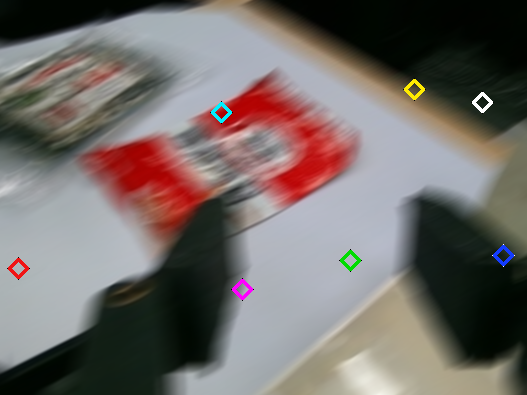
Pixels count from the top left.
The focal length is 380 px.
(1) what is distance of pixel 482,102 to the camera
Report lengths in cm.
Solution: 163.2 cm.
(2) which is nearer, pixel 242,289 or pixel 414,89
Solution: Pixel 242,289.
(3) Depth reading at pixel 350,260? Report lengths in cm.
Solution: 30.5 cm.
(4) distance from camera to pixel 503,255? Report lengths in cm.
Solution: 6.7 cm.
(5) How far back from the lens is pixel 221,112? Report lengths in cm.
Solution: 41.8 cm.
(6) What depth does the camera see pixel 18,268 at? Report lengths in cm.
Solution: 29.5 cm.
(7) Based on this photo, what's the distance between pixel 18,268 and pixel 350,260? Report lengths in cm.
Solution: 25.5 cm.
